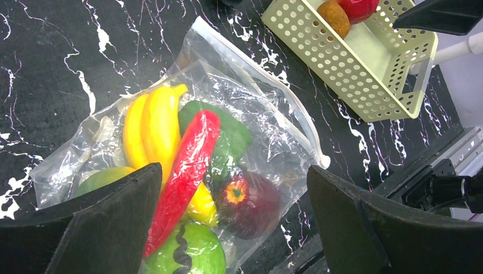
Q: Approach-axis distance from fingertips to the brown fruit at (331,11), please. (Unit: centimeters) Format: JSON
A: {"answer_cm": 32.8}
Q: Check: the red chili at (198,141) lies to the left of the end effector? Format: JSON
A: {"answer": true}
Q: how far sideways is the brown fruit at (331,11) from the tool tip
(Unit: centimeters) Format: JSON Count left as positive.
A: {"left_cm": -15.4}
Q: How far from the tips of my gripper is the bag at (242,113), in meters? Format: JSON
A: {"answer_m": 0.118}
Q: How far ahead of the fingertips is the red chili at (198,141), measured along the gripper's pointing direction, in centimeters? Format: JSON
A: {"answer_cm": 5.9}
